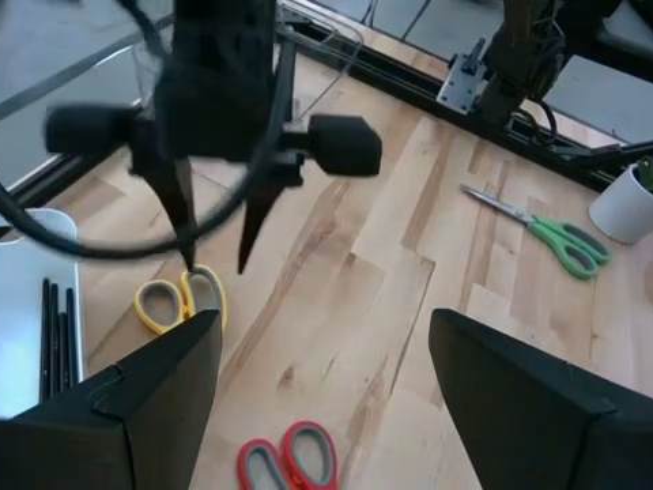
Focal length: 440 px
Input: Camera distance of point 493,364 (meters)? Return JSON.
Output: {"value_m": 0.083}
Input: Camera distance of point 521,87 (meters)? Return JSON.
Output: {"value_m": 0.621}
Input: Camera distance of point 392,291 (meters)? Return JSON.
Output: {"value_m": 0.447}
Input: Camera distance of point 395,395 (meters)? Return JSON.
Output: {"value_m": 0.377}
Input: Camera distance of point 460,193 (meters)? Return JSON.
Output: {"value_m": 0.576}
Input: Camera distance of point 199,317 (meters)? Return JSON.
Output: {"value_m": 0.097}
